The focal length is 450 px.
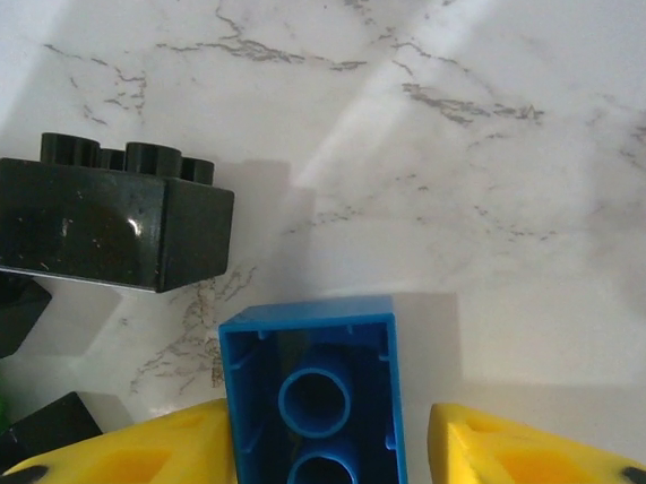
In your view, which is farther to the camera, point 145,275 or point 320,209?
point 320,209

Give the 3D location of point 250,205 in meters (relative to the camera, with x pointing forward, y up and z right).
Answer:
(0.102, 0.008, -0.016)

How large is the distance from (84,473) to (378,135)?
0.081 m

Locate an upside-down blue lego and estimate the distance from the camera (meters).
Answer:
(311,408), 0.089 meters

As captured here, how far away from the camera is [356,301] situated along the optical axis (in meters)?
0.095

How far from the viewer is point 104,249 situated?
73mm

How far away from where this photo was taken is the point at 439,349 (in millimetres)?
98

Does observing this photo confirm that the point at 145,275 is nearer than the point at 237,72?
Yes

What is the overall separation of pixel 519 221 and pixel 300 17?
0.214 ft

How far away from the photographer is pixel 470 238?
3.78 inches

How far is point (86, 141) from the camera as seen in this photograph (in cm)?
8.2

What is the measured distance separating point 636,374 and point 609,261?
0.025 m

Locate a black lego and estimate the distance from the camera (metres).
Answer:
(108,222), 0.073 metres

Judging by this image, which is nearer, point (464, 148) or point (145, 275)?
point (145, 275)

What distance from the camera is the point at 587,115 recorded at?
0.091 m

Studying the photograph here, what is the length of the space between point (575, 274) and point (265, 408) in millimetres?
72

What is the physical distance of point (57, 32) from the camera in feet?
0.349

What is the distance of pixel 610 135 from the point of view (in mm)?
91

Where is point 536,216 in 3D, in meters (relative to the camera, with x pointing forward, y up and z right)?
(0.094, 0.005, 0.046)
